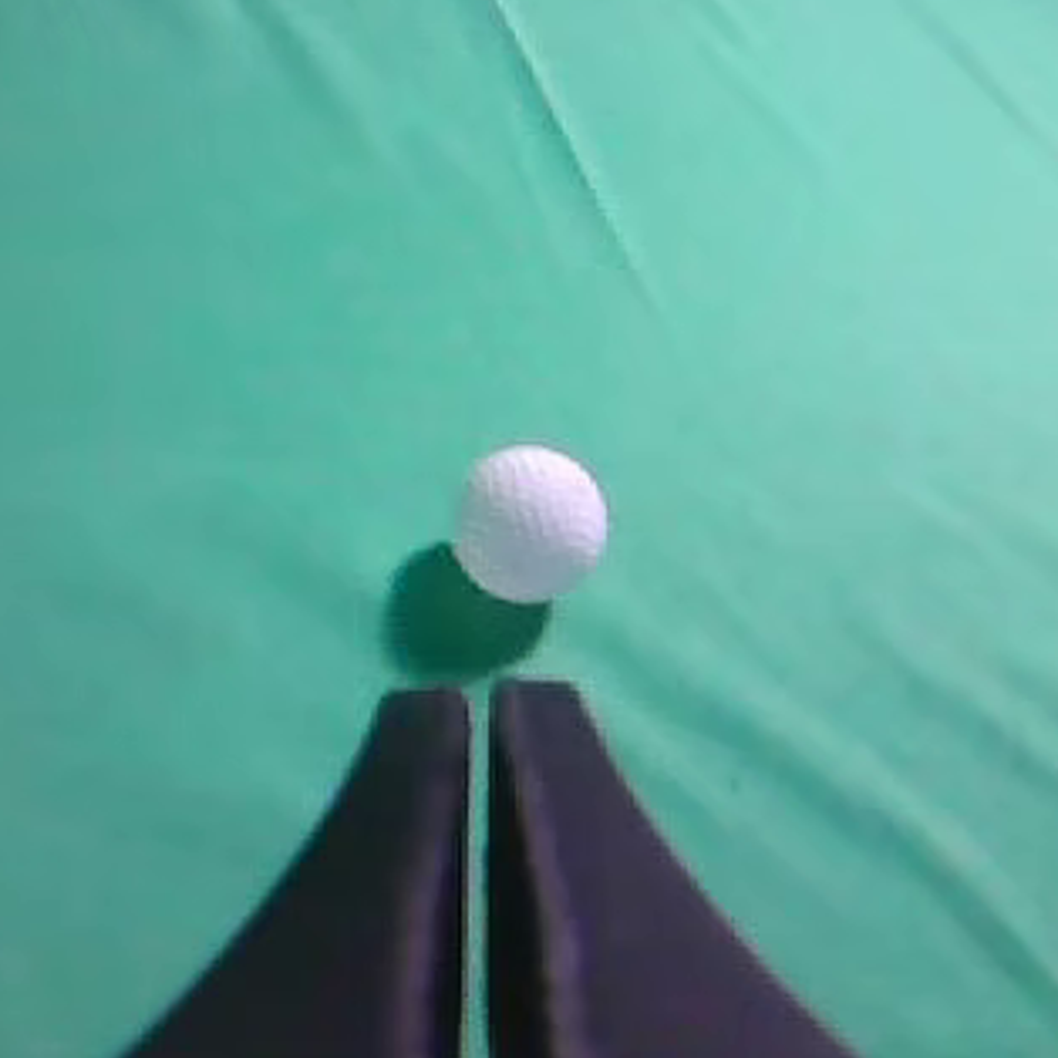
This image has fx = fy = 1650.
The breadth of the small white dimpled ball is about four centimetres.
